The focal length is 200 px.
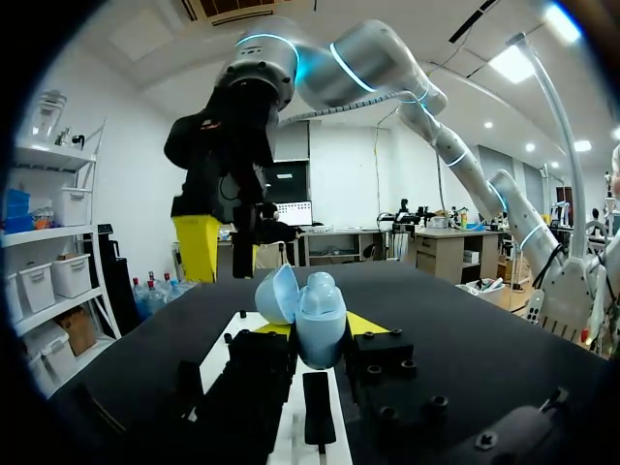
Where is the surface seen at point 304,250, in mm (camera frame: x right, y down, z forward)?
(-185, 172, 2527)

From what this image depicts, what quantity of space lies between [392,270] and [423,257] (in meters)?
1.50

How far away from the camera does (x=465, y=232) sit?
1698 mm

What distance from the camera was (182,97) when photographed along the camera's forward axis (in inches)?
62.01

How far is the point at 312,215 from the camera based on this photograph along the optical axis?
2.67m

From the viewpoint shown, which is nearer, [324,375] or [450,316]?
[324,375]

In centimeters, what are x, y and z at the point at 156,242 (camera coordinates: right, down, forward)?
(-186.7, 7.0, 178.8)

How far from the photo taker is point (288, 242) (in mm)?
2018

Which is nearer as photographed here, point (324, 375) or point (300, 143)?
point (324, 375)

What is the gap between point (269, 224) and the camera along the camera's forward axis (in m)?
1.91

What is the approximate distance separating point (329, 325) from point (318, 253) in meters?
2.54

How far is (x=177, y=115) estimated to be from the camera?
74.85 inches

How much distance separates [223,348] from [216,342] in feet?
0.06

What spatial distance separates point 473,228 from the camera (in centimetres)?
182.9

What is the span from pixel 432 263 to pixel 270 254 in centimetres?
149.3

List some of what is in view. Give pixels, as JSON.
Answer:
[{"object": "case", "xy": [319, 314]}]

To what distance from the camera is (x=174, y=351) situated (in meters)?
0.20

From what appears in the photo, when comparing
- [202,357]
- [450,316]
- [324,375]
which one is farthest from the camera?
[450,316]
